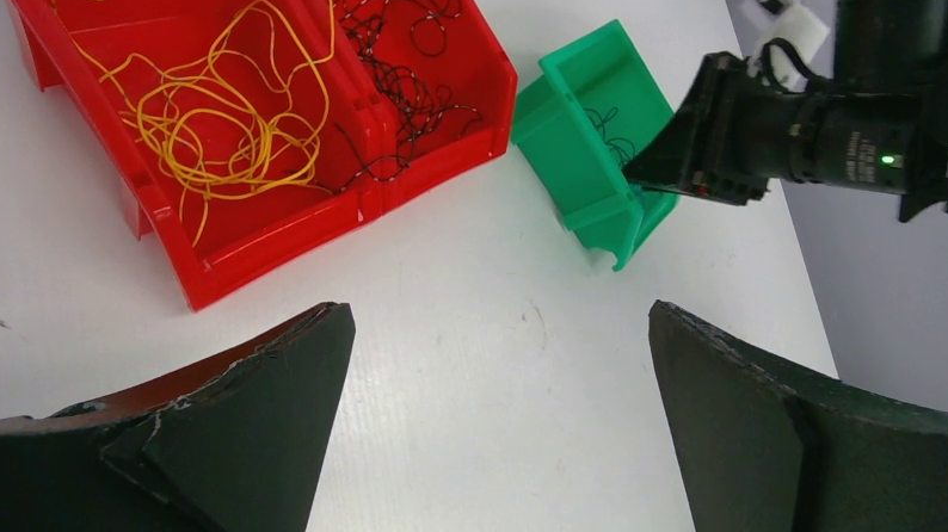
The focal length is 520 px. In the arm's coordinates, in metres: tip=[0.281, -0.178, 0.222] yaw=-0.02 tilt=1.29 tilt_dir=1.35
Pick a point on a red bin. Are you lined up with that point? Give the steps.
Red bin: pixel (277, 247)
Spot straight below the gripper: (305, 378)
Offset right in the picture ≈ -0.033 m
Offset up in the picture ≈ 0.064 m
Picture right, in the arm's axes = (cos(yaw), sin(yaw)) = (cos(-0.02), sin(-0.02)) = (1.000, -0.020)
Picture up, in the arm's axes = (-sin(yaw), cos(yaw)) = (0.020, 1.000)
Move = offset right · picture right + offset up · picture up = -0.033 · (1.000, -0.020) + 0.064 · (0.020, 1.000) = (-0.032, 0.065) m
New position = tip + move = (0.281, -0.178) + (-0.032, 0.065) = (0.249, -0.113) m
Length of the move = √((-0.032)² + 0.065²) = 0.072 m
Lined up (within 0.02 m)? 0.072 ≥ 0.02, so no
